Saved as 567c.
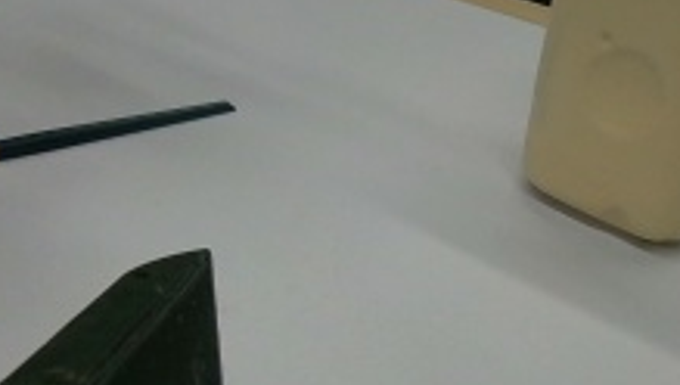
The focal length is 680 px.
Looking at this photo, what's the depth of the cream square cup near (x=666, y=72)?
22.5 centimeters.
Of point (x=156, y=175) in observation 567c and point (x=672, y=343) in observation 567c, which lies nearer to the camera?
Point (x=672, y=343) in observation 567c.
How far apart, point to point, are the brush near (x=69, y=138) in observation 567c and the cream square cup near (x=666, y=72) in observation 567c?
25.1 centimeters.
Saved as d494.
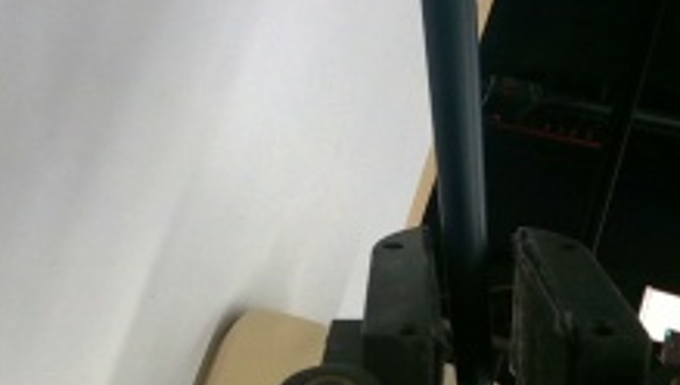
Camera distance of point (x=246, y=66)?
26.4 centimeters.
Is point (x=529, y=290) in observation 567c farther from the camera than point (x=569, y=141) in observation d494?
No.
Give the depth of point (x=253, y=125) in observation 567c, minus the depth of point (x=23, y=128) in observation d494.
15.7 centimeters.
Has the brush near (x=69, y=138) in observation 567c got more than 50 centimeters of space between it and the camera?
No.
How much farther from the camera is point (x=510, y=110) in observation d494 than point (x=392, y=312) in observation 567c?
184.3 centimeters.
